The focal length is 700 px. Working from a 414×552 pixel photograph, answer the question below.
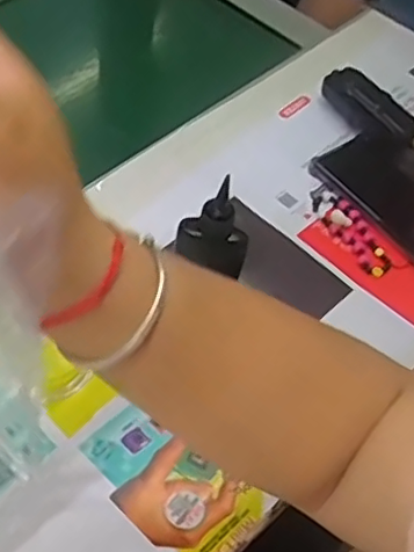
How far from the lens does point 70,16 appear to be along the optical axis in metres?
1.158

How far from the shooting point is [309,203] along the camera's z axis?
711 mm

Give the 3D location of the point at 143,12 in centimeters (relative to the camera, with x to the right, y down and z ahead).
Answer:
(-9.9, -39.0, 108.1)

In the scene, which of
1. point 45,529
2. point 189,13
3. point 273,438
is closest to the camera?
point 273,438

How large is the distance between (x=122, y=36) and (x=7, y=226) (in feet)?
3.196

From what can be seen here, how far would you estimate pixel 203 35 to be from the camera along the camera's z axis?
104.4 cm

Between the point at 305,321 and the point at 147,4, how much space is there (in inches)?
32.78

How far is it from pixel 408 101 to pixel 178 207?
0.891 ft

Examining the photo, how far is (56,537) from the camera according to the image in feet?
1.575

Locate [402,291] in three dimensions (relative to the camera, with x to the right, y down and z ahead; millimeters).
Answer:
(175, 16, 655)

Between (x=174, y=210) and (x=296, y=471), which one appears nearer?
(x=296, y=471)

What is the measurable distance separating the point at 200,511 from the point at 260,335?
233mm

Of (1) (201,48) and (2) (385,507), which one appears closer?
(2) (385,507)

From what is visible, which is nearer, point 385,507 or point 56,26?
point 385,507

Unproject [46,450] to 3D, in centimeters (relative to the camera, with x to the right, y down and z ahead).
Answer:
(-12.1, 13.2, 51.0)

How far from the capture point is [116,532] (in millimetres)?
486

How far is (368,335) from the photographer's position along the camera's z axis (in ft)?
2.202

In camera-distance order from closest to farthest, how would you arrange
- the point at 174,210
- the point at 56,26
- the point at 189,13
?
the point at 174,210 → the point at 189,13 → the point at 56,26

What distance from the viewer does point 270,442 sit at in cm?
34.0

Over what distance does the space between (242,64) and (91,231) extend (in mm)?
832

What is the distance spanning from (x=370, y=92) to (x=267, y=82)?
110 mm

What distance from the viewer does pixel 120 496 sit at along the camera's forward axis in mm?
501

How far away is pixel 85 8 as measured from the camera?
3.732 ft
